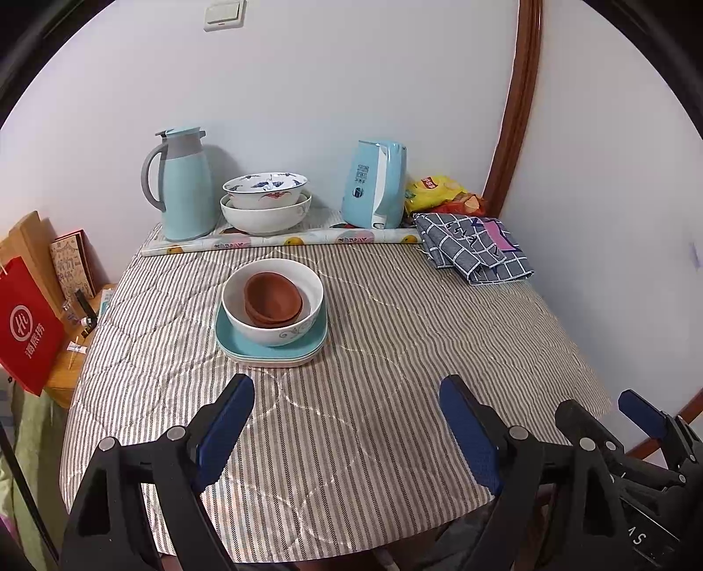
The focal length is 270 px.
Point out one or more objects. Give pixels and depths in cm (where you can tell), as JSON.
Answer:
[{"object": "red bag", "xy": [26, 325]}, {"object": "teal kettle", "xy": [374, 185], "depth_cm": 52.4}, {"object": "folded checked cloth", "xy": [475, 245], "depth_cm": 54.9}, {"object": "teal thermos jug", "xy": [187, 188], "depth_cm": 43.6}, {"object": "white bowl", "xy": [272, 336], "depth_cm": 28.2}]

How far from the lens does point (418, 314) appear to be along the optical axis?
424mm

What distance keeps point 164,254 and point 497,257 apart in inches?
28.45

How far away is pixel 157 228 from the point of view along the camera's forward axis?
1.747 ft

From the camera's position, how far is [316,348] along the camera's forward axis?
313mm

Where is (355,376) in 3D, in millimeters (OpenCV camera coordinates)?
(10, 89, 329)

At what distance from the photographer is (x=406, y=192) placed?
639 millimetres

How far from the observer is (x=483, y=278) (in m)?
0.517

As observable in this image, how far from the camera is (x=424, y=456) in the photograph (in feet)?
0.846

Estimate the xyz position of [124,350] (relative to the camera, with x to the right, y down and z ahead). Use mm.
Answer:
(-327, 68, 293)

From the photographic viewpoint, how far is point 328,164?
2.009ft

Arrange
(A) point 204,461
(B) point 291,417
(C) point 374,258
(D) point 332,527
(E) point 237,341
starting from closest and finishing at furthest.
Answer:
(A) point 204,461 → (D) point 332,527 → (B) point 291,417 → (E) point 237,341 → (C) point 374,258

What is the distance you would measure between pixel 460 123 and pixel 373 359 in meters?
0.695

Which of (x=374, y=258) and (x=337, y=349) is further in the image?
(x=374, y=258)

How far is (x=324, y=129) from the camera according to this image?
0.549 m

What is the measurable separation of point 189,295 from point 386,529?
0.430 metres

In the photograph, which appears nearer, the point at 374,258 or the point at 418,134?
the point at 374,258

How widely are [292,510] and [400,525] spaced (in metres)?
0.108
